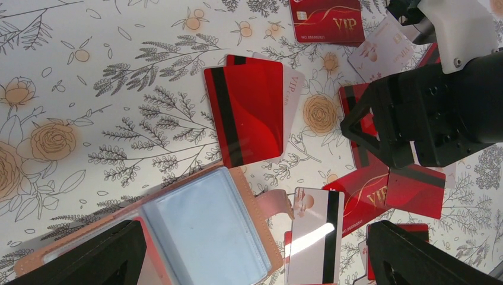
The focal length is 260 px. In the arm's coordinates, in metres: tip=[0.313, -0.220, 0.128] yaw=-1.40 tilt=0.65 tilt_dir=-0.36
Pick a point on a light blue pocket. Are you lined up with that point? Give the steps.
Light blue pocket: pixel (198, 217)
Where the gripper would land if it went straight down: (207, 202)
Gap right in the image: about -0.007 m
Gap up in the image: about -0.011 m
Image right, in the arm's axes = (cos(yaw), sin(yaw)) = (cos(-1.40), sin(-1.40)) = (0.170, -0.985)
Image up, in the arm's axes = (-sin(yaw), cos(yaw)) = (0.985, 0.170)
Move = gap right * image right + gap up * image up = -0.007 * (0.170, -0.985) + (-0.011) * (0.985, 0.170) = (-0.012, 0.005) m
Goal = tip + move = (0.313, -0.220) + (-0.012, 0.005) = (0.301, -0.215) m
Distance to move = sqrt((-0.012)^2 + 0.005^2) = 0.013 m
Lined up (within 0.02 m)? 0.013 < 0.02, so yes
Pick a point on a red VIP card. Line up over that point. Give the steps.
Red VIP card: pixel (327, 19)
Where the gripper would land if it went straight down: (207, 202)
Gap right in the image: about 0.123 m
Gap up in the image: about 0.177 m
Image right, in the arm's axes = (cos(yaw), sin(yaw)) = (cos(-1.40), sin(-1.40)) = (0.170, -0.985)
Image up, in the arm's axes = (-sin(yaw), cos(yaw)) = (0.985, 0.170)
Move = gap right * image right + gap up * image up = 0.123 * (0.170, -0.985) + 0.177 * (0.985, 0.170) = (0.195, -0.091) m
Goal = tip + move = (0.313, -0.220) + (0.195, -0.091) = (0.508, -0.311) m
Distance to move = sqrt(0.195^2 + (-0.091)^2) = 0.215 m
Lined up before moving (within 0.02 m)? 0.215 >= 0.02, so no
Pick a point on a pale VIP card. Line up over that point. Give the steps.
Pale VIP card: pixel (379, 57)
Where the gripper would land if it went straight down: (207, 202)
Gap right in the image: about 0.191 m
Gap up in the image: about 0.146 m
Image right, in the arm's axes = (cos(yaw), sin(yaw)) = (cos(-1.40), sin(-1.40)) = (0.170, -0.985)
Image up, in the arm's axes = (-sin(yaw), cos(yaw)) = (0.985, 0.170)
Move = gap right * image right + gap up * image up = 0.191 * (0.170, -0.985) + 0.146 * (0.985, 0.170) = (0.176, -0.163) m
Goal = tip + move = (0.313, -0.220) + (0.176, -0.163) = (0.489, -0.383) m
Distance to move = sqrt(0.176^2 + (-0.163)^2) = 0.240 m
Lined up before moving (within 0.02 m)? 0.240 >= 0.02, so no
